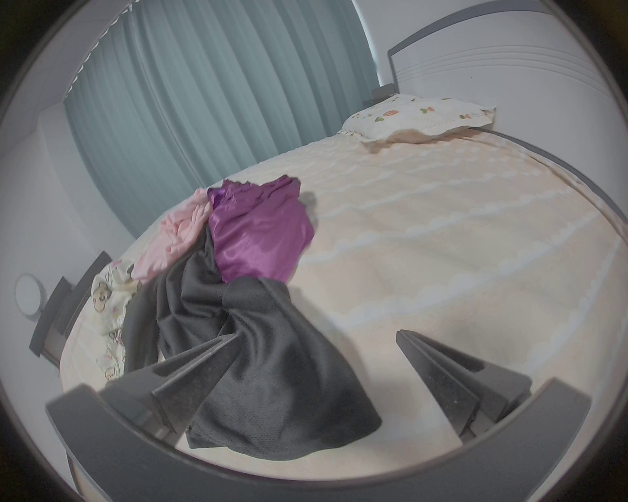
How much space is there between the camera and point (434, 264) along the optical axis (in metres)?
0.126

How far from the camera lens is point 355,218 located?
0.207 meters

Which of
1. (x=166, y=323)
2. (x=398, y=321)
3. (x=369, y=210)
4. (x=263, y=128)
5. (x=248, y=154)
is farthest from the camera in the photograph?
(x=248, y=154)

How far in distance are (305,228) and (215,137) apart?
4.995 ft

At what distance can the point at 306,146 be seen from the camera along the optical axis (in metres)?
0.833

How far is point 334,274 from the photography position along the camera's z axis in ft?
0.514

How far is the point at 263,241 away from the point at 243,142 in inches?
56.47

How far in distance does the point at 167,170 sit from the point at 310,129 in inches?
55.62

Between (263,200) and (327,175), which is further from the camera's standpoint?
(327,175)

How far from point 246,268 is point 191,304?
0.211ft

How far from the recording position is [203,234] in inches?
8.13

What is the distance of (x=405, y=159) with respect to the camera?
0.994 feet

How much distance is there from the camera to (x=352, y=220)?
20.7 centimetres

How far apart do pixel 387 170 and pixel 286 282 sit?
274 millimetres

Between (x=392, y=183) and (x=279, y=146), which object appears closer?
(x=392, y=183)

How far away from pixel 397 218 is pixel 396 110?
47.2 cm

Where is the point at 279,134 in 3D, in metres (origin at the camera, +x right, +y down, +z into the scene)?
(-0.263, -0.917, 1.152)

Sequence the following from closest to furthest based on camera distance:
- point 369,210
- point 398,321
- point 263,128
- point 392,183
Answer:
point 398,321
point 369,210
point 392,183
point 263,128

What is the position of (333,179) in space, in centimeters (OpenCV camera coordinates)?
(4.1, -14.5, 32.7)

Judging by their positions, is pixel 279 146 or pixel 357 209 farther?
pixel 279 146

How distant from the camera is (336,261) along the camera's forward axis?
0.548 feet

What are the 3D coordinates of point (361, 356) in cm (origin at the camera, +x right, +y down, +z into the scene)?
(3.2, 6.9, 9.9)

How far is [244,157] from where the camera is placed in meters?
1.257
